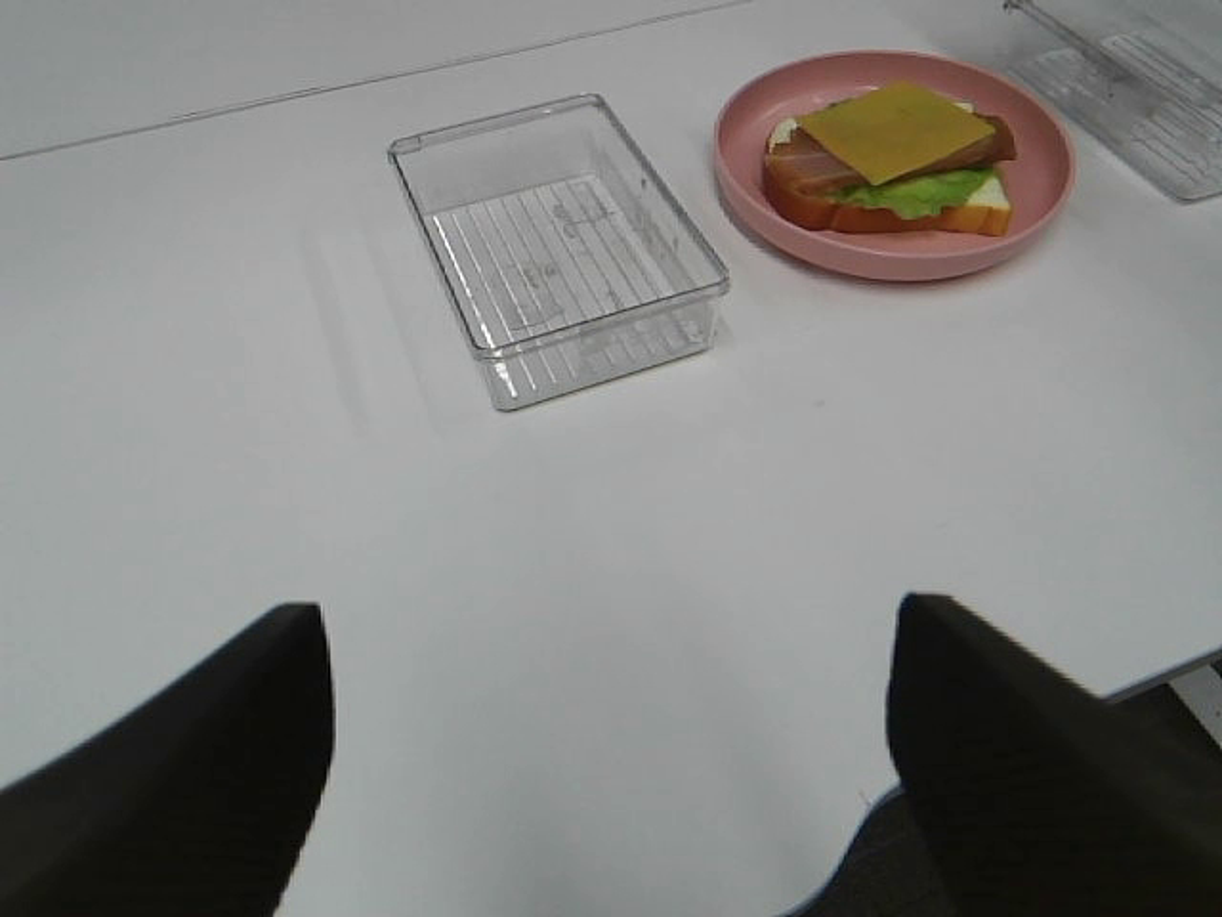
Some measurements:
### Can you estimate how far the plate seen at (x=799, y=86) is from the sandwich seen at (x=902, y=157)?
12.3 cm

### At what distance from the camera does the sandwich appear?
54.0 cm

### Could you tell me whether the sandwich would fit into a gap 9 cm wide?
no

